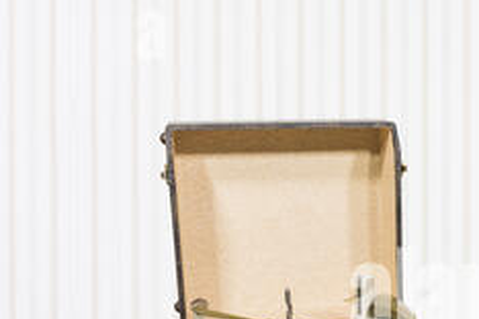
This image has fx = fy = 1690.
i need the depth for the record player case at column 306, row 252 around 2.53 m
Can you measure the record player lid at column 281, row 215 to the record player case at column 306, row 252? around 0.07 m
